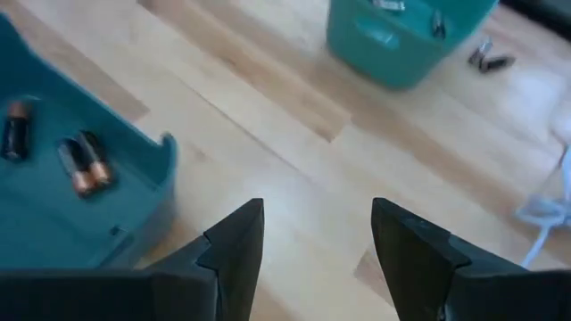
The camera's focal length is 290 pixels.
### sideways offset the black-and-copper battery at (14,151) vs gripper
Left: 23 centimeters.

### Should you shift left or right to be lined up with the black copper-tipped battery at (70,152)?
Left.

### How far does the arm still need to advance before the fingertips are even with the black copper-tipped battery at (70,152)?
12 centimeters.

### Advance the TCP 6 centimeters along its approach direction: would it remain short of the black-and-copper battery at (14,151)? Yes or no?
Yes.

